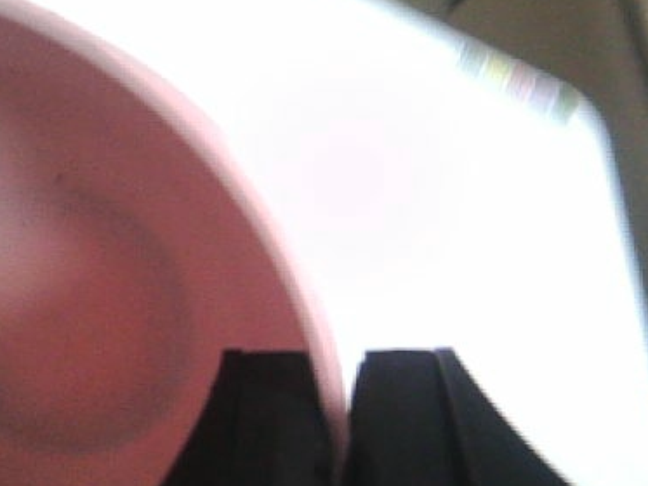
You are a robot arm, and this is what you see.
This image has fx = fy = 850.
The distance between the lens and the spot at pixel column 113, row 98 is 14.7 centimeters.
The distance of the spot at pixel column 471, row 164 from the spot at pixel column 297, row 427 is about 61.8 centimeters.
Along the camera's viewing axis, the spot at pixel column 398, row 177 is 63.7 centimeters out.
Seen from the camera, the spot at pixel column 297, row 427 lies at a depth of 9.4 centimeters.
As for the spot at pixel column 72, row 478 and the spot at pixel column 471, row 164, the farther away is the spot at pixel column 471, row 164.
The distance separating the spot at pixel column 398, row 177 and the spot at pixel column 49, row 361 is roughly 48.1 centimeters.
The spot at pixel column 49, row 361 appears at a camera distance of 17.4 centimeters.
